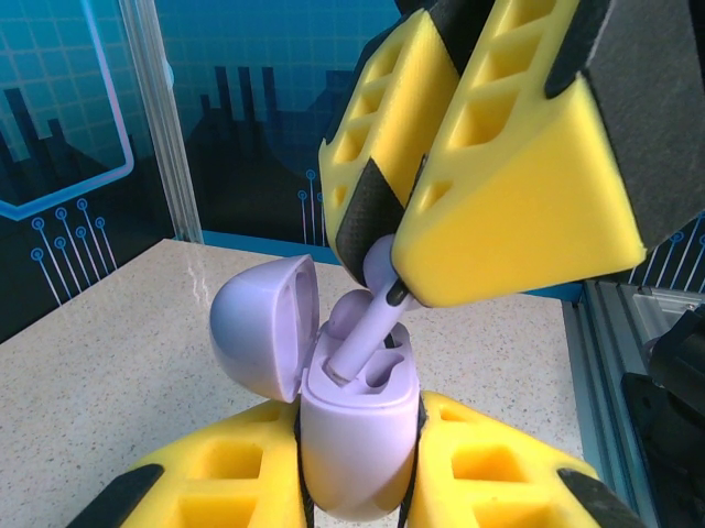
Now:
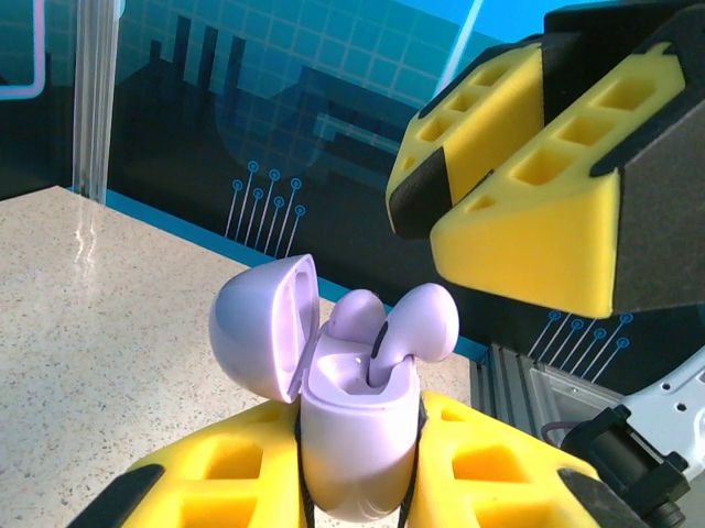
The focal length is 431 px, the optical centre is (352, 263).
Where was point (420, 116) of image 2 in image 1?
moved
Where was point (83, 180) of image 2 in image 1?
[182, 229]
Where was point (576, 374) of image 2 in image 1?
[692, 290]
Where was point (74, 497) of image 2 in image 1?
hidden
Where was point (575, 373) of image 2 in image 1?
[690, 289]
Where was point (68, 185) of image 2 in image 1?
[173, 235]
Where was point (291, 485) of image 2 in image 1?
on the gripper
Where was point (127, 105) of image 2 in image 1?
[197, 155]
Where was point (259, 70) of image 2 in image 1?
[291, 89]
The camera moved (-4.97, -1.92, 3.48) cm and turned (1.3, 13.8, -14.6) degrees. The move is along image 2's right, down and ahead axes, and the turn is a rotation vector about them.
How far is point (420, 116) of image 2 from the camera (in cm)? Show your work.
Match in image 1: it moved, so can't triangulate
Depth ≈ 13.8 cm
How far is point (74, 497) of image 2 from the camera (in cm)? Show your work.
Match in image 1: hidden, so can't triangulate
Depth ≈ 31.1 cm
